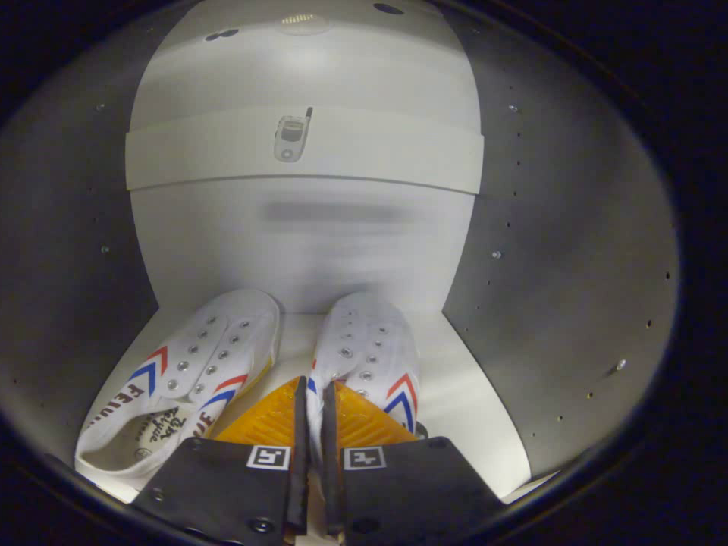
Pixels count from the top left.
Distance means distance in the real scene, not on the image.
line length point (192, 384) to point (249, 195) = 17 centimeters
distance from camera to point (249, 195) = 18 centimeters
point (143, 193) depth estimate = 15 centimeters
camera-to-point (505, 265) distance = 19 centimeters
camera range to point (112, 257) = 14 centimeters
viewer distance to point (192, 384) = 11 centimeters
